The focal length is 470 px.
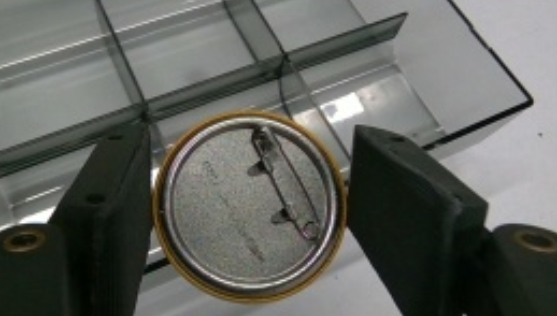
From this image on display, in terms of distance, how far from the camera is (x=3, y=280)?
57mm

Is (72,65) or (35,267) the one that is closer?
(35,267)

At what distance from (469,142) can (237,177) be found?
0.114m

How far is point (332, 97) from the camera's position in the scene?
208mm

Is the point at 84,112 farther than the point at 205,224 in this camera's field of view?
Yes

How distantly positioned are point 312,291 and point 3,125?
139 millimetres

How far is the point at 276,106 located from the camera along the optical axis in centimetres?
20.0

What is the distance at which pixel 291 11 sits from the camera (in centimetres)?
22.8

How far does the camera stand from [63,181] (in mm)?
171

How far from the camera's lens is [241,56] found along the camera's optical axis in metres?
0.211

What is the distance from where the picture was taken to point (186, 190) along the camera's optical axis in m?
0.097

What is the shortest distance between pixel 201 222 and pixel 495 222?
0.485ft

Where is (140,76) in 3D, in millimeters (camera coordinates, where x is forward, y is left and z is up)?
(198, 60, 36)

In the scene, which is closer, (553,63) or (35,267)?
(35,267)

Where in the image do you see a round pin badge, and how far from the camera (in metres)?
(250, 209), 0.098 metres

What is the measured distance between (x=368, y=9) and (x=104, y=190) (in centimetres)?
18.2

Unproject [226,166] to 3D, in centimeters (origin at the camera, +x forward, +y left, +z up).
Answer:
(10.0, 1.1, -0.2)

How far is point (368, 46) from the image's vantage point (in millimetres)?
215
